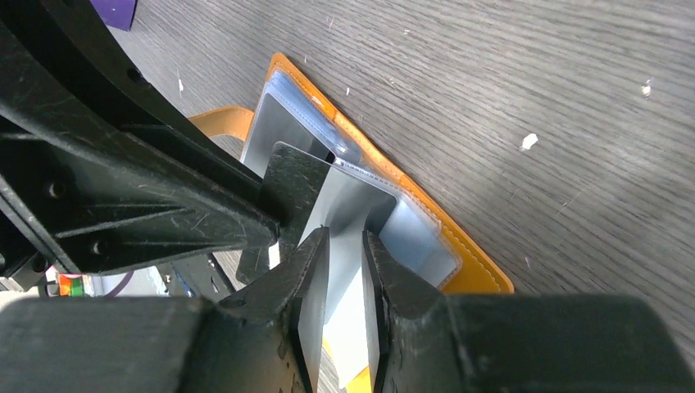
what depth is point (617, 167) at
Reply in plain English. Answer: Along the camera's viewing axis, point (617, 167) is 9.2 centimetres out.
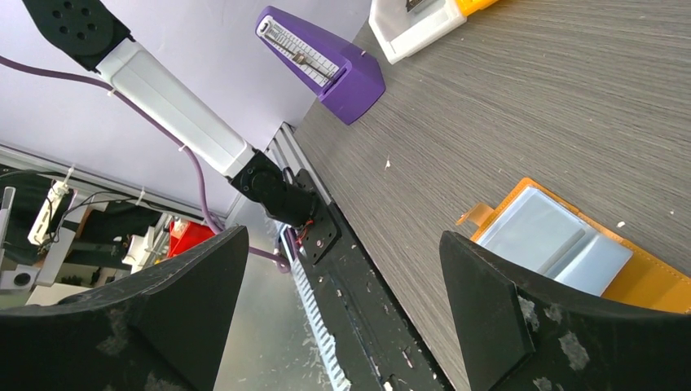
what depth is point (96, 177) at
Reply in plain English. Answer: Along the camera's viewing axis, point (96, 177) is 71.2 centimetres out.
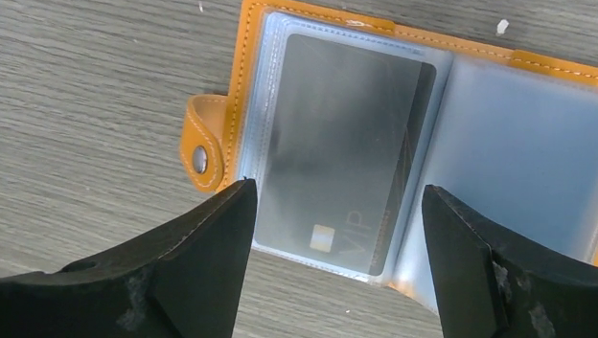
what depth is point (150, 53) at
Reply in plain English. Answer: Along the camera's viewing axis, point (150, 53) is 17.7 centimetres out.
